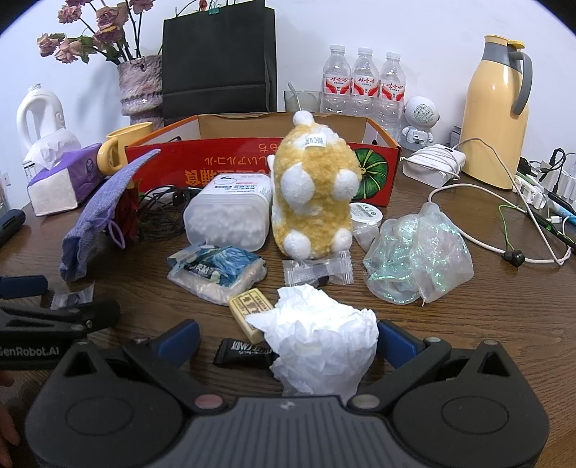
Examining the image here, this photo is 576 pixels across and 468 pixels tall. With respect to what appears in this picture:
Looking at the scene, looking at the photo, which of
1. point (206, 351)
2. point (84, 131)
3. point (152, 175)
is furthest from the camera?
point (84, 131)

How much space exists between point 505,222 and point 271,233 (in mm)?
318

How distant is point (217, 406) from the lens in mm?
54

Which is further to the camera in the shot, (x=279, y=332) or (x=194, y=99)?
(x=194, y=99)

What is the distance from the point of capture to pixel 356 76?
1.522ft

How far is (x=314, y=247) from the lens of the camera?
0.184m

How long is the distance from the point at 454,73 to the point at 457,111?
10.3 cm

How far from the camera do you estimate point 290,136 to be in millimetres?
150

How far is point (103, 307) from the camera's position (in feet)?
0.432

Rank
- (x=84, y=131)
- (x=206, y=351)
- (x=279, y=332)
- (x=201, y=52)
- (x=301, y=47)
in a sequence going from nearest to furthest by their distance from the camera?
(x=279, y=332)
(x=206, y=351)
(x=201, y=52)
(x=301, y=47)
(x=84, y=131)

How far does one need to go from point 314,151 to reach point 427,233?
8.3 cm

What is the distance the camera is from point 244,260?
0.175 meters

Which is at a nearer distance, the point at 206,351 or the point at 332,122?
the point at 206,351

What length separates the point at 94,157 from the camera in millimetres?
335

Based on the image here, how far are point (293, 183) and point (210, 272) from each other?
0.082 metres

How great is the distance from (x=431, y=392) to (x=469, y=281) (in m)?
0.178

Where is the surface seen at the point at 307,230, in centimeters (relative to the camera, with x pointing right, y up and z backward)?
(1.2, 1.9, -17.7)

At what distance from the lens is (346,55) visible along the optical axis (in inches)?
18.32

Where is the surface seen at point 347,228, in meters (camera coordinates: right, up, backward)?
(0.041, 0.022, -0.185)

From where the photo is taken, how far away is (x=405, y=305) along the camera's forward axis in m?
0.171

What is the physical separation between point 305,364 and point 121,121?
0.881 meters

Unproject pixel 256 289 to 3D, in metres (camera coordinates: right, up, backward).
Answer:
(-0.021, -0.019, -0.165)
